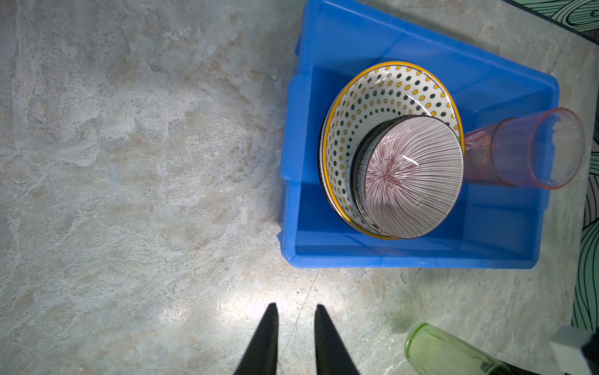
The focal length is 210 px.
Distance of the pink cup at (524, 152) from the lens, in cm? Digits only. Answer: 23.2
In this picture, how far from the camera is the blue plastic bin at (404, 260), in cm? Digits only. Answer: 22.9
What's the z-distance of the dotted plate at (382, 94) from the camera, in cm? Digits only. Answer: 27.7
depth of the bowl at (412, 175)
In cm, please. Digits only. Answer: 24.7
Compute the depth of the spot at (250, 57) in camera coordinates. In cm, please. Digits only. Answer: 27.2
